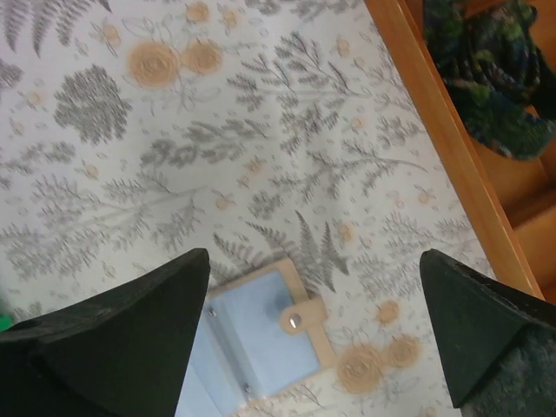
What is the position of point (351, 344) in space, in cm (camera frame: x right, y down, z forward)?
(6.5, 12.0, 32.4)

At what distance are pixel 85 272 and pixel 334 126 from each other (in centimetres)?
24.0

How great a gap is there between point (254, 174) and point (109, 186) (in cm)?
11.8

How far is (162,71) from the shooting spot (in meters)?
0.323

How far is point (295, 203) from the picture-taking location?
32.4 cm

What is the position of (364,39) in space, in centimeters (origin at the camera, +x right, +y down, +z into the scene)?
(7.7, -15.0, 32.7)

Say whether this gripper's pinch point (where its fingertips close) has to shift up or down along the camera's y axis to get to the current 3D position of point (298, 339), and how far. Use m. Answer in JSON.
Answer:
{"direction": "down", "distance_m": 0.090}

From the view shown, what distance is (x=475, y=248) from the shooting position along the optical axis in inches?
12.85

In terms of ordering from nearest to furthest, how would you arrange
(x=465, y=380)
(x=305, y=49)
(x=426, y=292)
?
1. (x=465, y=380)
2. (x=426, y=292)
3. (x=305, y=49)

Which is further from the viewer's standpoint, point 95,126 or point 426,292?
point 95,126

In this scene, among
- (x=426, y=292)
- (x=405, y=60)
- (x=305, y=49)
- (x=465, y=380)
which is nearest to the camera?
(x=465, y=380)

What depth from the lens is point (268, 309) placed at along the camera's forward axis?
314mm

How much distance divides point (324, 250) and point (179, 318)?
214 mm

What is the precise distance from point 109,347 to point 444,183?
311 millimetres

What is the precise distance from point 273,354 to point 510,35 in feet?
0.998

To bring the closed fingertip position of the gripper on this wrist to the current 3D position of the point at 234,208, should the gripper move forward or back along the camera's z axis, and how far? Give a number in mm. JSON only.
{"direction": "forward", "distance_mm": 175}

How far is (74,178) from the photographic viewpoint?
1.054 feet

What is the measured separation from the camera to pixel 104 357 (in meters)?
0.082

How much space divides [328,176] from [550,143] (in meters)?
0.191

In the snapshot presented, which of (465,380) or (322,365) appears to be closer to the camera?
(465,380)

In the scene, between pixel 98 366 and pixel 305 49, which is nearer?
pixel 98 366

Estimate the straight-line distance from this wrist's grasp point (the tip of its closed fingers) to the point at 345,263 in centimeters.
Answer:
18.4

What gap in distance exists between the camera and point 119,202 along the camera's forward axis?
32.2 cm

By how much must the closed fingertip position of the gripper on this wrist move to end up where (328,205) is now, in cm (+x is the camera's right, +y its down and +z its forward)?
(3.0, -2.3, 17.7)

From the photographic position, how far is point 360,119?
1.070ft

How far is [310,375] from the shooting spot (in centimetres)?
31.8

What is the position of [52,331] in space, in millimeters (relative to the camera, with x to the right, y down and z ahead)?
(-42, 23, 74)
